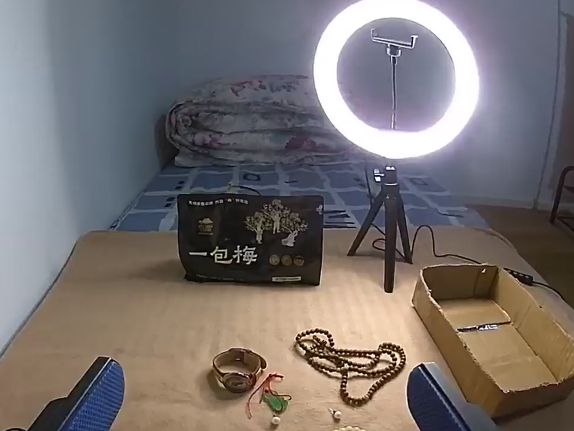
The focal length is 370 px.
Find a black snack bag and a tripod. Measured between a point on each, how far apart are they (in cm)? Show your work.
Black snack bag: at (245, 239), depth ≈ 59.4 cm
Tripod: at (387, 198), depth ≈ 58.6 cm
Offset in the image plane ≈ 24.7 cm
Depth offset = 59.4 - 58.6 = 0.8 cm
Straight-line distance = √(offset in the image plane² + depth offset²) = √(24.7² + 0.8²) = 24.7 cm
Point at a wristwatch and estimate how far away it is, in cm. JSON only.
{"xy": [238, 381], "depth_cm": 41.2}
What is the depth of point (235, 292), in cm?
59.4
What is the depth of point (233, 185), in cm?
111.4
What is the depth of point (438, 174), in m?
1.85
